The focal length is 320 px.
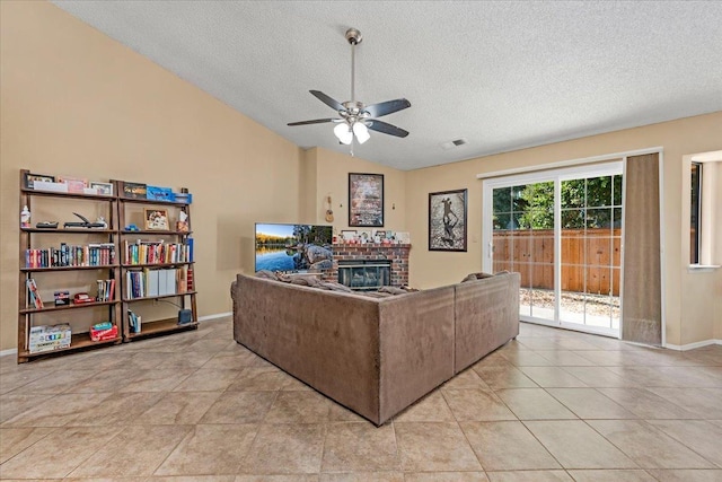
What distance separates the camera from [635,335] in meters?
3.70

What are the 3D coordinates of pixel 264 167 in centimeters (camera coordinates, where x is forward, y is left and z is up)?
(526, 160, 122)

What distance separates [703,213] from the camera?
3.78 metres

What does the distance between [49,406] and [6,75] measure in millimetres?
3154

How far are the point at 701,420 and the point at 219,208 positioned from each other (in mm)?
5340

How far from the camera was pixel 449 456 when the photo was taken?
68.3 inches

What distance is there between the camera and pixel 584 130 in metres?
3.90

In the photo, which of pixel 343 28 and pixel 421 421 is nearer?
pixel 421 421

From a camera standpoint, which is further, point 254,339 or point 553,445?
point 254,339

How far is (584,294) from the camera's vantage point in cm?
419

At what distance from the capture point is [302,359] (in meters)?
2.58

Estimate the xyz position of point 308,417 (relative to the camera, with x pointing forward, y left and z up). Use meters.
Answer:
(2.12, 0.35, -1.18)

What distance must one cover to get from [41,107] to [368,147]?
3951mm

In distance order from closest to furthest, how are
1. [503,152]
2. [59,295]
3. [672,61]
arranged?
[672,61]
[59,295]
[503,152]

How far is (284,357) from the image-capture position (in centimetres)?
279

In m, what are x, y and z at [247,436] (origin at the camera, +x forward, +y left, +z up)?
(1.91, 0.68, -1.18)

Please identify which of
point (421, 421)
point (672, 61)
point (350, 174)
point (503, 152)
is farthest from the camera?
point (350, 174)

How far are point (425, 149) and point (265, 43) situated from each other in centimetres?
281

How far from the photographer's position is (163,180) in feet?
13.6

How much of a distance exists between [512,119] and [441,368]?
9.97 ft

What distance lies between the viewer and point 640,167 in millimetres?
3684

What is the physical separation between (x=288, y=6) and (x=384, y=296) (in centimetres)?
254

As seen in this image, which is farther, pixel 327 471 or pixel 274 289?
pixel 274 289
